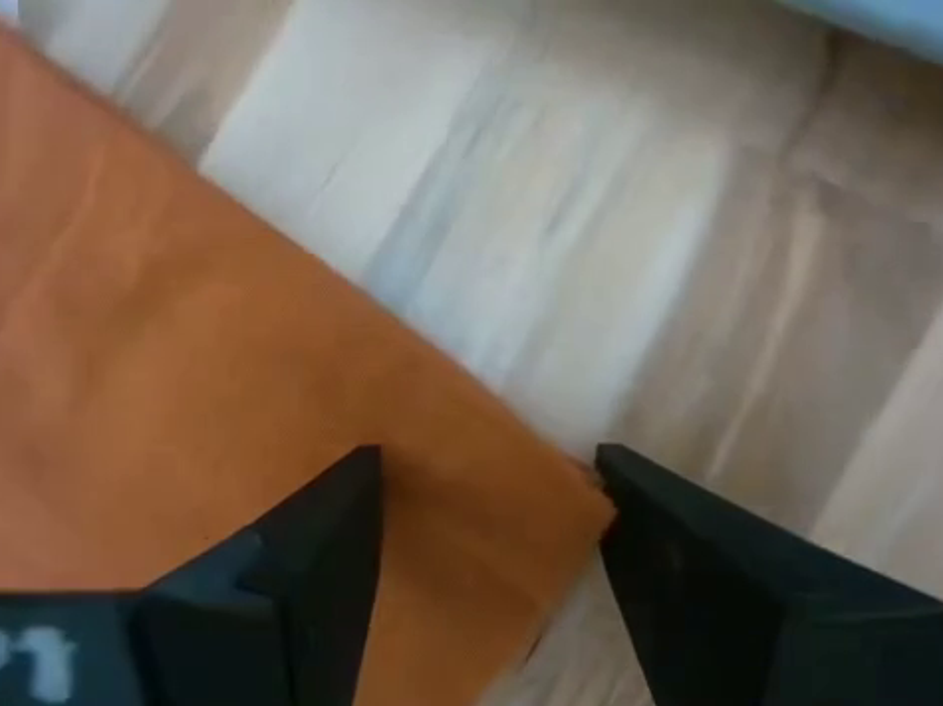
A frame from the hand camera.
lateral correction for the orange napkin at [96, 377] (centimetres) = left by 7.3
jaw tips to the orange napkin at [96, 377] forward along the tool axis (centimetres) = 1.3
